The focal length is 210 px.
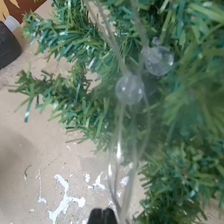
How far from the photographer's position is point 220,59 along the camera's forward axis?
3.13 inches

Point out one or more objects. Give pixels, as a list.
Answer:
- string lights (128, 89)

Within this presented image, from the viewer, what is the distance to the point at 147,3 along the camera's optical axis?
0.11 metres

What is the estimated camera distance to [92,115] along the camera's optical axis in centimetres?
13.7

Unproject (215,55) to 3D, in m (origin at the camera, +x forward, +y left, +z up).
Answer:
(0.080, -0.038, 0.020)

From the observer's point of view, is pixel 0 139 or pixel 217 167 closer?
pixel 217 167

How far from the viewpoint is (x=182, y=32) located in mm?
104

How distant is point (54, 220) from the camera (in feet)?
1.05

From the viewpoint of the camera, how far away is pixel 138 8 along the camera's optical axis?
111 mm

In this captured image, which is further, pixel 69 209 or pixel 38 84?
pixel 69 209

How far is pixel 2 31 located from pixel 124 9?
21.26 inches

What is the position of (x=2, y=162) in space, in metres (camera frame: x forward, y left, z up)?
(0.399, 0.211, -0.090)

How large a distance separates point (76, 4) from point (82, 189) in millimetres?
259

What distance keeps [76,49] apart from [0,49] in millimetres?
453

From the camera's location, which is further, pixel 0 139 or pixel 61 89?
pixel 0 139

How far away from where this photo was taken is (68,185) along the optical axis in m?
0.34

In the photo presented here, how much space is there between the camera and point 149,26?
0.12 metres
